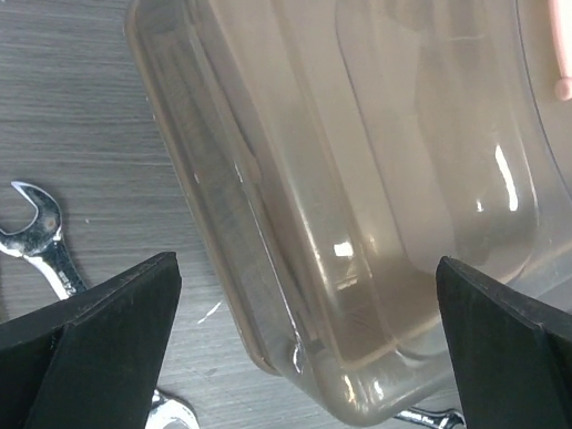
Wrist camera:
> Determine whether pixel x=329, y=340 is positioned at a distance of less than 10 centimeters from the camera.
no
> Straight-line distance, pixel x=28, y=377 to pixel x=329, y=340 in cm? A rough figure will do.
9 centimeters
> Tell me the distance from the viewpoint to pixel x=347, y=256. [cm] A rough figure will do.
15 centimeters
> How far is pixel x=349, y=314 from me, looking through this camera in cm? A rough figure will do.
15 centimeters
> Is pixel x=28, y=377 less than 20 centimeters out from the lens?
yes
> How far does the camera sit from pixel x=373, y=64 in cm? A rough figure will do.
16 centimeters
